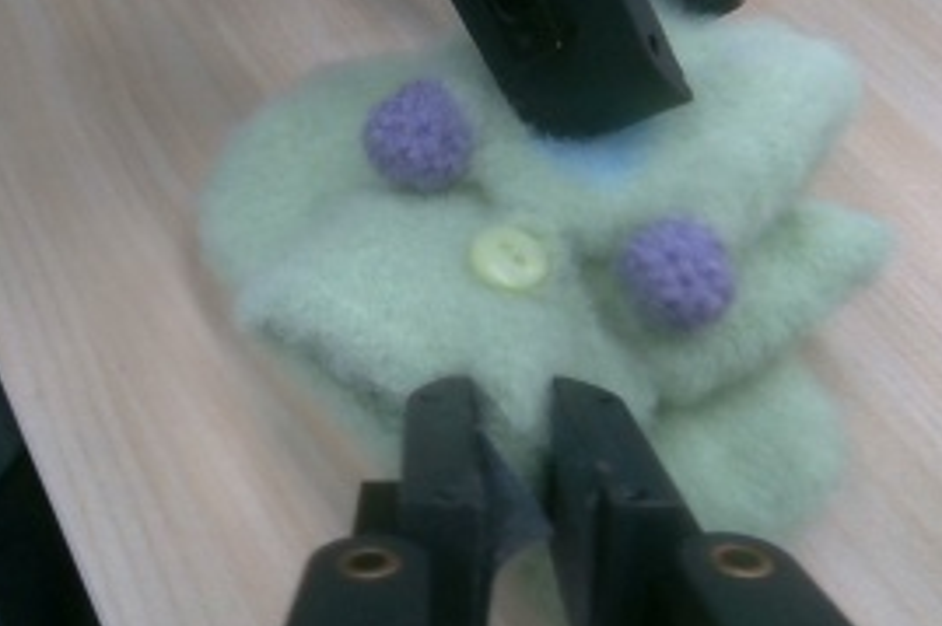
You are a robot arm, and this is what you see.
### open gripper how much for the yellow button? Measure in centimetres. Just the number.
1.0

